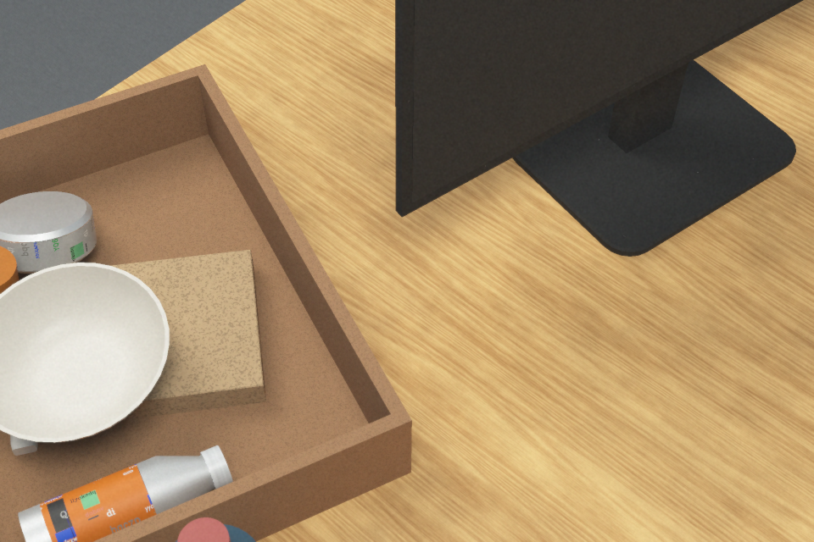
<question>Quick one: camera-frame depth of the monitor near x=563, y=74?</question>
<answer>890 mm.</answer>
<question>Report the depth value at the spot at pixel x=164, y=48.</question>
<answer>2166 mm.</answer>
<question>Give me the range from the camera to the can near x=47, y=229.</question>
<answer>933 mm.</answer>
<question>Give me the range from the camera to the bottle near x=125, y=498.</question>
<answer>801 mm.</answer>
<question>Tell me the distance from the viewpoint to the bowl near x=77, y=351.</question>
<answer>893 mm.</answer>
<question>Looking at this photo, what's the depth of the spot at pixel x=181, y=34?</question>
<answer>2190 mm.</answer>
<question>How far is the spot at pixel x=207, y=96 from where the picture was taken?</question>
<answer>1017 mm.</answer>
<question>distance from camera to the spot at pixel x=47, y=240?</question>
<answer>928 mm.</answer>
